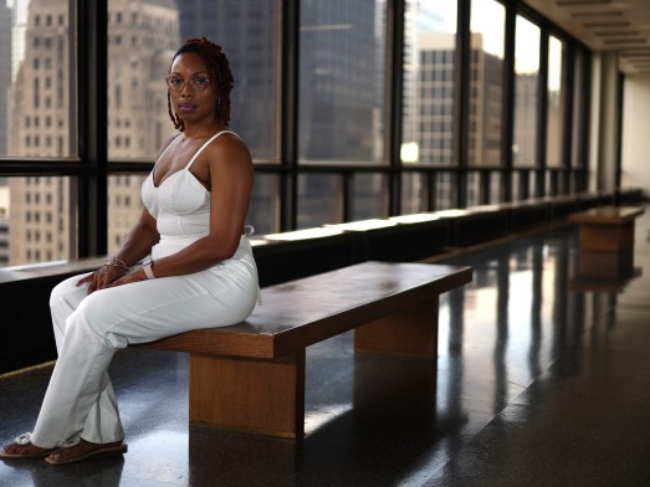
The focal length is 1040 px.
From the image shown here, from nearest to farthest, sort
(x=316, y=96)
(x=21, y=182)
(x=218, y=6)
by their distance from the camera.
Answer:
(x=21, y=182) < (x=218, y=6) < (x=316, y=96)

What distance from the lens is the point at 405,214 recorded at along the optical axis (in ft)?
37.5

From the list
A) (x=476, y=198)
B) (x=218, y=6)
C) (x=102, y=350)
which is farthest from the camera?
(x=476, y=198)

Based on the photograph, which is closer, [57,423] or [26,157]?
[57,423]

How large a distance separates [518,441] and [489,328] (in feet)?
8.01

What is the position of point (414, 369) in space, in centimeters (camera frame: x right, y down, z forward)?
(41, 58, 475)

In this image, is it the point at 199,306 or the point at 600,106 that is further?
the point at 600,106

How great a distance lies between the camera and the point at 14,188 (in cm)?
536

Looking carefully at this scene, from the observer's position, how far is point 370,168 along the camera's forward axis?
1030 centimetres

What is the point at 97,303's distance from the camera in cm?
312

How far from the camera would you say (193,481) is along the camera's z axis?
10.0 feet

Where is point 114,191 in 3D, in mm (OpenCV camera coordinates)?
(-1247, -306, 6158)

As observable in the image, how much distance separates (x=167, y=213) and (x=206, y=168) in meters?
0.21

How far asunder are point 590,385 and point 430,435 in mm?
1138

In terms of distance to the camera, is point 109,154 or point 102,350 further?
point 109,154

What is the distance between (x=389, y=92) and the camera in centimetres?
1094

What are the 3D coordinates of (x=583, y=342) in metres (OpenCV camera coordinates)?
(1.39, 0.53, 5.60)

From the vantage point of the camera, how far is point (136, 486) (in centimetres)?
299

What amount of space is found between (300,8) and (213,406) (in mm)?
5577

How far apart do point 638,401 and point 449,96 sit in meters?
9.24

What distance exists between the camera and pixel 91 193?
594 centimetres

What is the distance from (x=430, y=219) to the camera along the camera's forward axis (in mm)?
10668

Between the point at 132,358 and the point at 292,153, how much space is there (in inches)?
153
